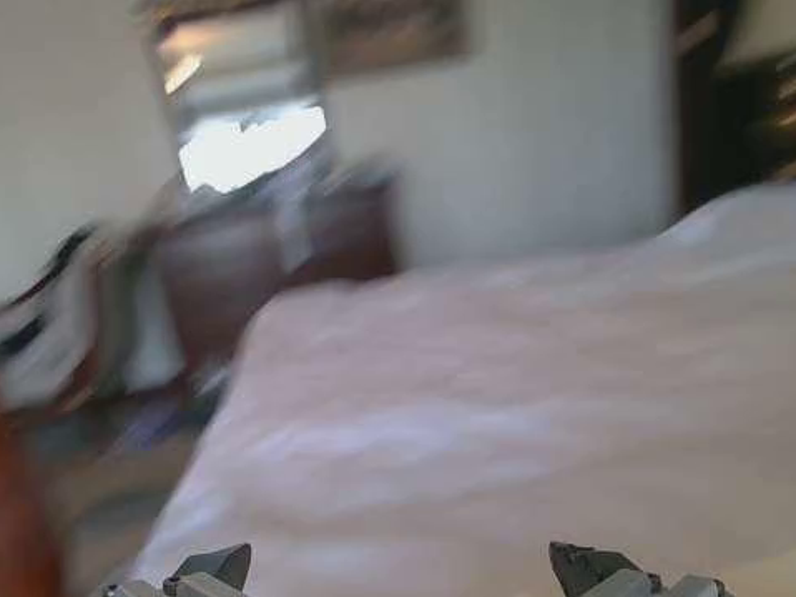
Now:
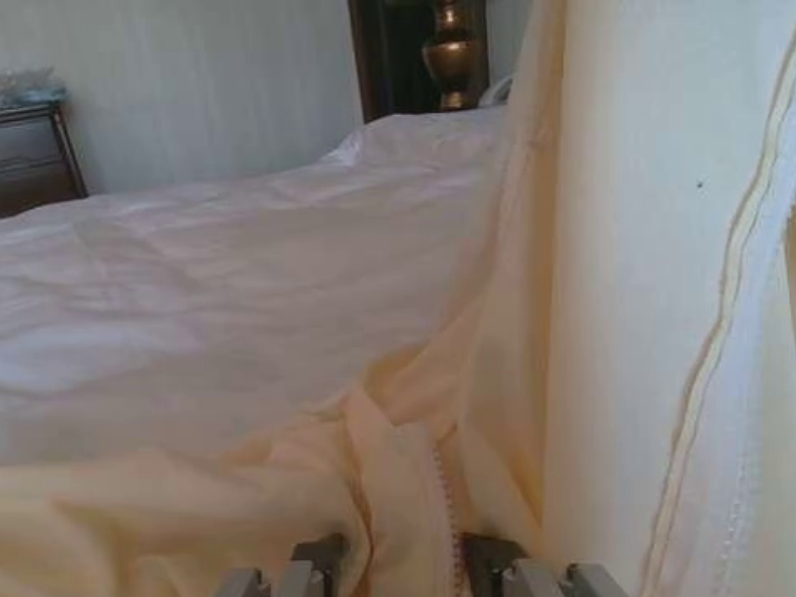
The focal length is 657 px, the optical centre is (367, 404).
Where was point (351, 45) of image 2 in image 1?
[655, 118]
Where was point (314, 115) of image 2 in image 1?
[611, 188]
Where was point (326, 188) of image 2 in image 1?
[706, 268]
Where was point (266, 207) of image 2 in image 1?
[651, 286]
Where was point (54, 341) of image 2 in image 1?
[564, 412]
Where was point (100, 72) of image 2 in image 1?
[415, 157]
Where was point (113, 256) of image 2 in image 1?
[534, 332]
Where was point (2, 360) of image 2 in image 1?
[525, 425]
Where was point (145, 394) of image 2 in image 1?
[712, 473]
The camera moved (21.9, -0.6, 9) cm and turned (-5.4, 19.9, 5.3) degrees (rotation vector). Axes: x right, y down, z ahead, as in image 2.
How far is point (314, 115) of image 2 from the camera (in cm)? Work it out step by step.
Match in image 1: (611, 188)
Lens distortion: small
Corrected for the turn = (611, 188) rotated by (5.4, -19.9, -5.3) degrees = (354, 121)
Parallax in x = 354 - 314 = 40 px
Pixels from centre = 354 - 367 = -13 px
Depth = (focal length · move right - pixels from centre · move ahead) / parallax = (657 · 21.9 - (-13) · 9) / 40 = (14388.3 - (-117)) / 40 = 14505.3 / 40 = 362.6 cm
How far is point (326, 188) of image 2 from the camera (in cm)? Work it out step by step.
Match in image 1: (706, 268)
Lens distortion: small
Corrected for the turn = (706, 268) rotated by (5.4, -19.9, -5.3) degrees = (442, 201)
Parallax in x = 442 - 326 = 116 px
Pixels from centre = 442 - 367 = 75 px
Depth = (focal length · move right - pixels from centre · move ahead) / parallax = (657 · 21.9 - 75 · 9) / 116 = (14388.3 - 675) / 116 = 13713.3 / 116 = 118.2 cm
